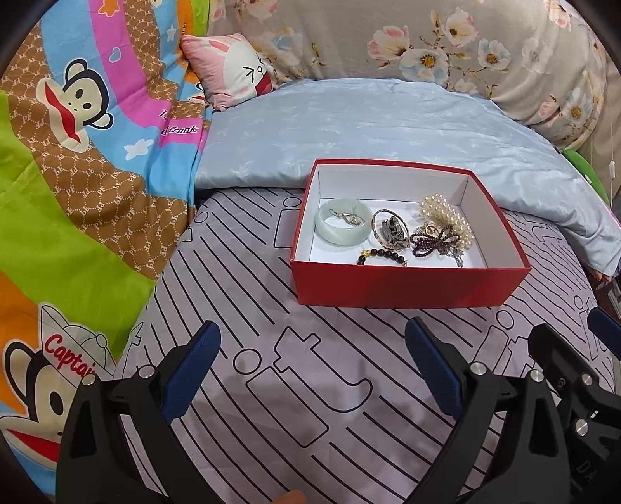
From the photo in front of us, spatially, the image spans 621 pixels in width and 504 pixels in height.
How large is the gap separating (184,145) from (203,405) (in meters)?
0.445

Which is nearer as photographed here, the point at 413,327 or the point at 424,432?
the point at 413,327

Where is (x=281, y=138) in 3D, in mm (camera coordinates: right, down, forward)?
(-56, -222, 427)

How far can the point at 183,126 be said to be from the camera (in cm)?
44.0

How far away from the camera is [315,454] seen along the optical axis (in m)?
0.135

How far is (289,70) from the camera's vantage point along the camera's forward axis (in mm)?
827

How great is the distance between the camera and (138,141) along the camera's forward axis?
13.29 inches

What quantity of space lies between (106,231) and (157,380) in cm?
34.3

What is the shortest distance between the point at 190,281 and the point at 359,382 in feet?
0.695

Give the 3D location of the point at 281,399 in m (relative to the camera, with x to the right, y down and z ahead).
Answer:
(-0.024, 0.121, 0.168)

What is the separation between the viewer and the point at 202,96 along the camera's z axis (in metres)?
0.545

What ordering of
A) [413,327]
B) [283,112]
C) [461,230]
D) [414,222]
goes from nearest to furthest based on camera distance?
[413,327] → [461,230] → [414,222] → [283,112]

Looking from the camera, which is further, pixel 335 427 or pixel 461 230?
pixel 461 230

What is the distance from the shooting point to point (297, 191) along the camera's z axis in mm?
361

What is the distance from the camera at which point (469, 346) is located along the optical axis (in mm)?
178

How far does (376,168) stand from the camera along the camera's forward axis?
29.9 centimetres

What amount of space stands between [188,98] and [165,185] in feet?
1.291

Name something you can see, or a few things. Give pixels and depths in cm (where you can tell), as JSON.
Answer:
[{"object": "red box", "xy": [408, 285], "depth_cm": 18.5}, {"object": "dark red bead bow", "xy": [433, 240], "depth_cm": 26.0}, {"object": "pale green bangle", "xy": [342, 227]}, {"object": "black bead bracelet", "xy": [384, 254]}, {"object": "dark charm", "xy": [390, 229], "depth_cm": 27.7}, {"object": "pink rabbit pillow", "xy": [233, 72], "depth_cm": 62.6}]
